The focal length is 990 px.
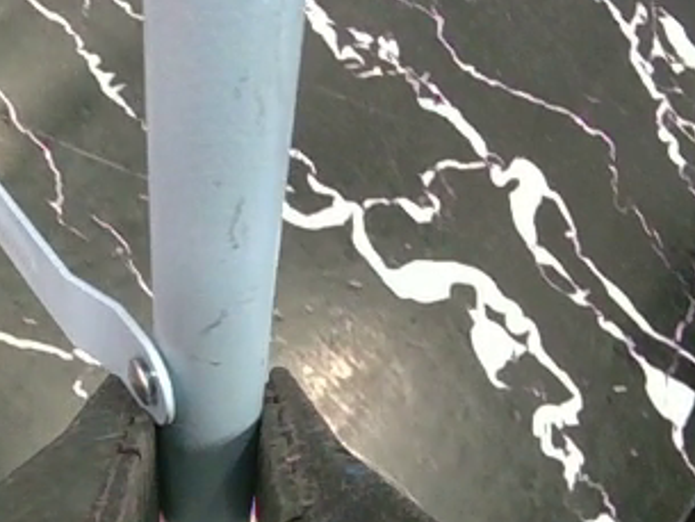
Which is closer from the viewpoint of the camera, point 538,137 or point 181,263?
point 181,263

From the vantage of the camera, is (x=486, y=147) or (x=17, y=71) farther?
(x=486, y=147)

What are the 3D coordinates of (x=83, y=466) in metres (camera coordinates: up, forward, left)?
(-0.021, 0.098, 0.027)

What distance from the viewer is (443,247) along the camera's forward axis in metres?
0.29

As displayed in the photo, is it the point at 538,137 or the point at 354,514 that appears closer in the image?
the point at 354,514

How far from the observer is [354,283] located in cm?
27.5

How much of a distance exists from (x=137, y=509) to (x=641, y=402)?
0.784ft

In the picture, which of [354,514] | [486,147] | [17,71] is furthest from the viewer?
[486,147]

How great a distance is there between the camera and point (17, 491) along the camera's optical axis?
0.298 feet

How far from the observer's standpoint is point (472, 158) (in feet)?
0.99

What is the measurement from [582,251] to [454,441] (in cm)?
7.4

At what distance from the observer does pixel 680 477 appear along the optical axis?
0.31 metres

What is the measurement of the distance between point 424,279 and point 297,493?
0.633ft

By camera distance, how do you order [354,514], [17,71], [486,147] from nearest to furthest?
1. [354,514]
2. [17,71]
3. [486,147]

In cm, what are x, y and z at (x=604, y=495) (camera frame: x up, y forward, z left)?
(-6.8, 29.3, -7.3)

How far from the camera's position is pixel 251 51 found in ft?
0.27

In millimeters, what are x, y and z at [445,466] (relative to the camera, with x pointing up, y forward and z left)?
(-56, 274, -26)

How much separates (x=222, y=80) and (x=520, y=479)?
0.22 metres

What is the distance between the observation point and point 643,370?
1.013 feet

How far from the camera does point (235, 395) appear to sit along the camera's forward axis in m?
0.12

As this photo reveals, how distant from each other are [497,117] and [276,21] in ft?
0.76

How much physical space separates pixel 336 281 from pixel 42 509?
0.620ft

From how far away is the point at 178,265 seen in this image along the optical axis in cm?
10.1
